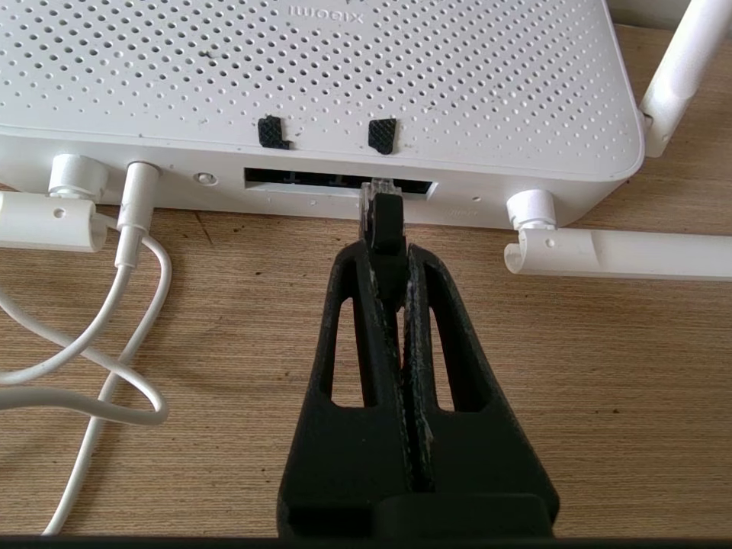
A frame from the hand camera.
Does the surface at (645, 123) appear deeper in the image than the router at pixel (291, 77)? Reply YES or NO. YES
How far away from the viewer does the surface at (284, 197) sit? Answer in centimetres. Roughly 14.4 centimetres.
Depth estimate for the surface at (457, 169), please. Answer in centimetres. About 13.5 centimetres.
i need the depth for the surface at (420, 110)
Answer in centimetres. Looks like 13.7 centimetres.
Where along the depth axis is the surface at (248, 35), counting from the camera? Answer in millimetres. 135 millimetres or so.
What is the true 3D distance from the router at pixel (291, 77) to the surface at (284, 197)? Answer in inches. approx 1.3 inches
